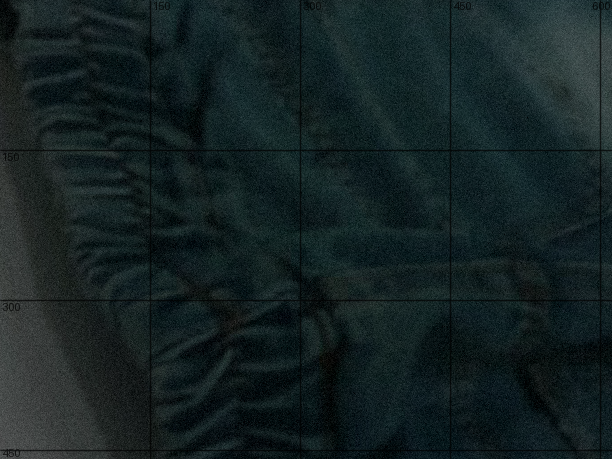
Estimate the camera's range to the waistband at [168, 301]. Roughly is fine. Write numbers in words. Two hundred forty-three millimetres
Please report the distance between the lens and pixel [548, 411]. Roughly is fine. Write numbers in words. Three hundred twenty millimetres
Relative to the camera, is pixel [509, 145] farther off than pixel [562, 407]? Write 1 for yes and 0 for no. 1
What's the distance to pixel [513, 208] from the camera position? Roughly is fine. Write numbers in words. Three hundred seventy-six millimetres
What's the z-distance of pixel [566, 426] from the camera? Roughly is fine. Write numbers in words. Three hundred twenty millimetres
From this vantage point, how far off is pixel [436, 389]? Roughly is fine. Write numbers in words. Two hundred ninety-one millimetres
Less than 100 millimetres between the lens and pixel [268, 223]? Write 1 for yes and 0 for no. 0
